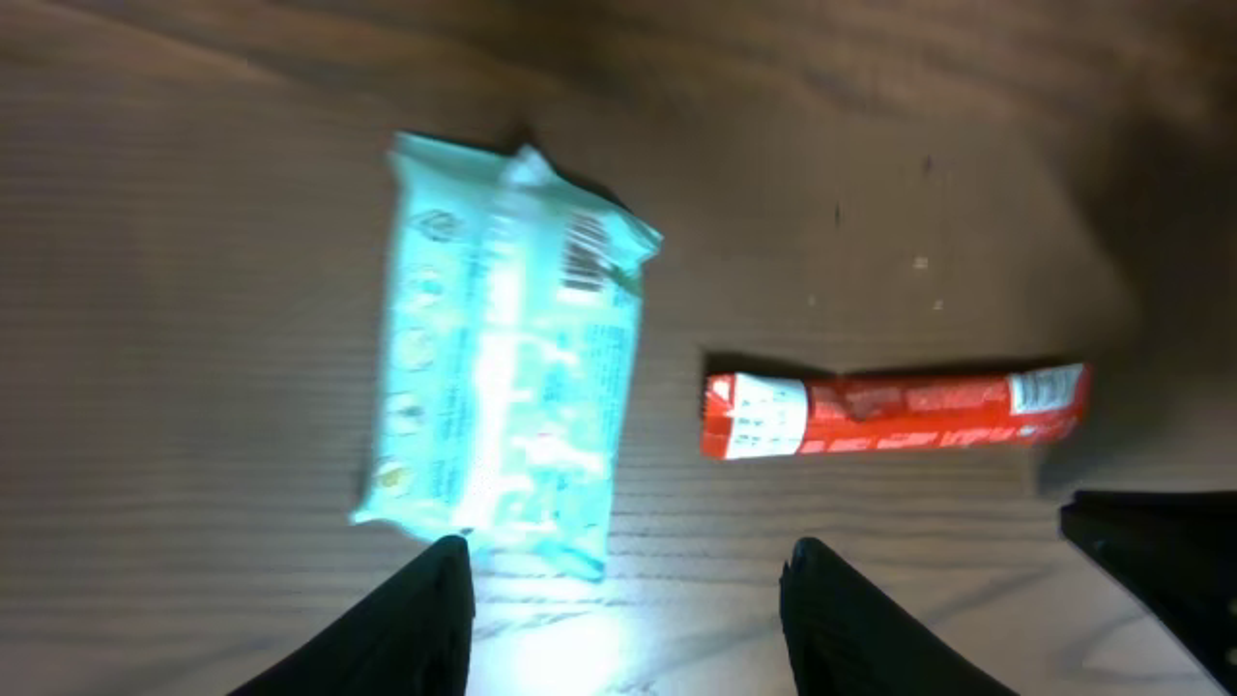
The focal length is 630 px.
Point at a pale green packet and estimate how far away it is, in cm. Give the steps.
Location: (503, 358)
Opposite edges: (382, 332), (630, 374)
Size in pixels = sqrt((630 - 382)^2 + (374 - 332)^2) = 252 px
Physical size ≈ 7.6 cm
Depth = focal length * physical size / size in pixels = 630 * 7.6 / 252 = 19.0 cm
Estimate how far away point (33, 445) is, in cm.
19.0
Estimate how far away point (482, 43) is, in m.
0.193
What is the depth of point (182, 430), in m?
0.197
